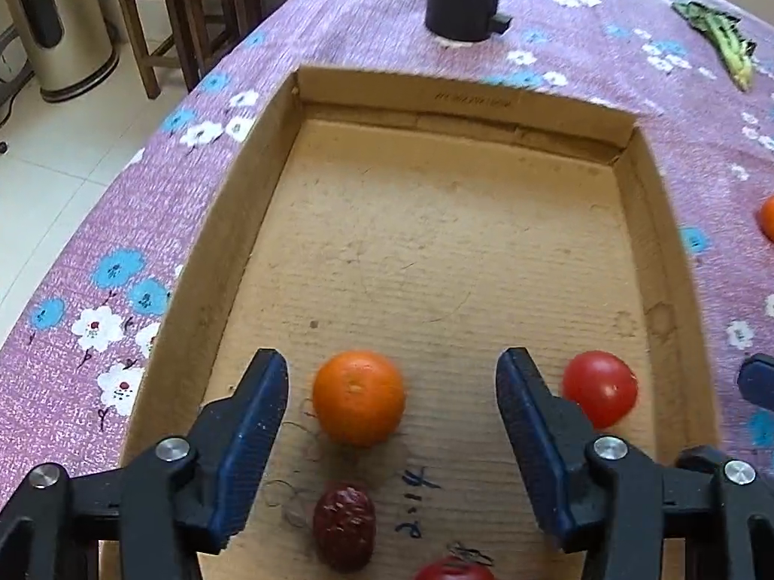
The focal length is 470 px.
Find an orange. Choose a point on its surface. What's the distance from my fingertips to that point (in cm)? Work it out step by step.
Where the fingertips would meet: at (389, 360), depth ~ 13.1 cm
Orange: at (359, 397), depth ~ 14.8 cm
Ahead = object depth - fingertip depth = 14.8 - 13.1 = 1.7 cm
Right of the fingertips ~ -1.0 cm
Down from the fingertips ~ 1.8 cm
Distance = sqrt(ahead**2 + right**2 + down**2) = sqrt(1.7**2 + (-1.0)**2 + 1.8**2) = 2.7 cm
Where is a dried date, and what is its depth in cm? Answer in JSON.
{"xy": [344, 525], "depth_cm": 12.7}
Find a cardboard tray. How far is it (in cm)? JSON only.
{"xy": [264, 198], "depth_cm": 22.5}
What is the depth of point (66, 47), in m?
1.336
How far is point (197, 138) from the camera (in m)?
0.248
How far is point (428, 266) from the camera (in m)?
0.212
